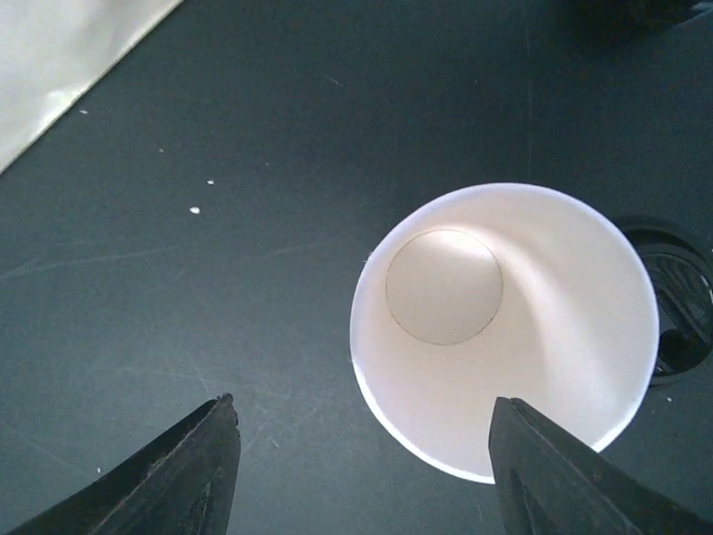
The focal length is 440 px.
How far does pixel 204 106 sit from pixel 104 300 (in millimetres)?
121

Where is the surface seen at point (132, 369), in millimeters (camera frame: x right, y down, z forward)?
(-125, 57, 246)

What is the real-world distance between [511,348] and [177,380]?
18.0 cm

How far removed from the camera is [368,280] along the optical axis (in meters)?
0.130

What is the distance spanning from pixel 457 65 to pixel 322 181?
0.091 m

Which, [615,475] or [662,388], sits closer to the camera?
[615,475]

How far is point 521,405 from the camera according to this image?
0.292ft

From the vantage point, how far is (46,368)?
24.9 cm

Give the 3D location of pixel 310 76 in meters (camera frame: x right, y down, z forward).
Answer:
(-0.022, -0.101, 0.227)

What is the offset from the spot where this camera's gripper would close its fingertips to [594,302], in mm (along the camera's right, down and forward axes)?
(77, -22, 47)

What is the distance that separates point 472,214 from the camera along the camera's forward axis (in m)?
0.160

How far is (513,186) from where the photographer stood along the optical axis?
0.122 meters

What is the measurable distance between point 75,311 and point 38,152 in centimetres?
9.0

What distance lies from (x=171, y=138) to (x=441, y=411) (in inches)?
7.60

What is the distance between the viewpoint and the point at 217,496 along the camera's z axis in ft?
0.300

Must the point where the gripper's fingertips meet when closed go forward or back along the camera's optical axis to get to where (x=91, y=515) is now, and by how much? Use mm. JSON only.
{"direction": "back", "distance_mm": 41}

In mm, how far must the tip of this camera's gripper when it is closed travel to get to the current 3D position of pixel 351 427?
158

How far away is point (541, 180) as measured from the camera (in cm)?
22.7

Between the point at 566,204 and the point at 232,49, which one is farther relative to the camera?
the point at 232,49

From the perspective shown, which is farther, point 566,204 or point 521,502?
point 566,204

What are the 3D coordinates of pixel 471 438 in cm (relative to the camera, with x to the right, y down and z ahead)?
(4.2, 5.9, 15.0)

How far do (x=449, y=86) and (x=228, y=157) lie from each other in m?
0.122

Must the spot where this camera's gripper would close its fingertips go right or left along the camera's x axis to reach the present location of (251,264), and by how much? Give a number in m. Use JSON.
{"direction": "left", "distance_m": 0.058}

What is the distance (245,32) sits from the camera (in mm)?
226

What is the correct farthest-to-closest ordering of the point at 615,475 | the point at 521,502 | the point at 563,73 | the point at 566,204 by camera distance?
the point at 563,73, the point at 566,204, the point at 521,502, the point at 615,475

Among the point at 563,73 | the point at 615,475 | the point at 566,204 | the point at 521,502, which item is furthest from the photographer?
the point at 563,73

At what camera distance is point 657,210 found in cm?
22.5
